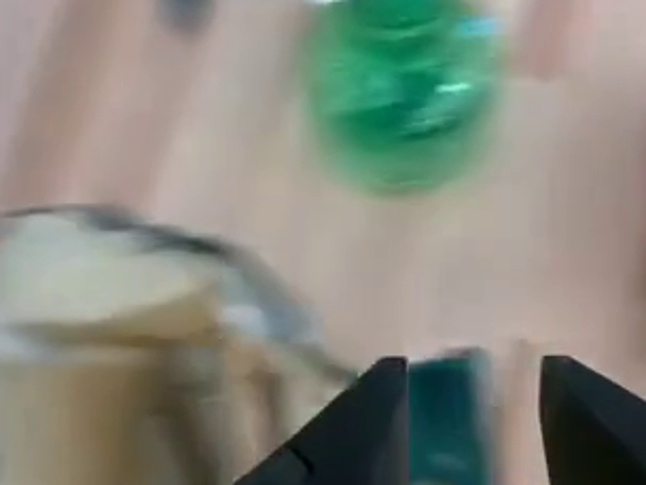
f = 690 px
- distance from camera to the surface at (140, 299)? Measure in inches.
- roughly 7.3 inches
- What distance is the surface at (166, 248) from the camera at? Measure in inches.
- roughly 7.0 inches
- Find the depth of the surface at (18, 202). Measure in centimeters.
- roughly 34.5 centimeters
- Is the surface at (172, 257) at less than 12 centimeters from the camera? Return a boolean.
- false
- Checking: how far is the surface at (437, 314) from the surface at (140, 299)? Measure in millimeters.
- roughly 154 millimeters
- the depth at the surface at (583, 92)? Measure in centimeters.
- roughly 32.4 centimeters
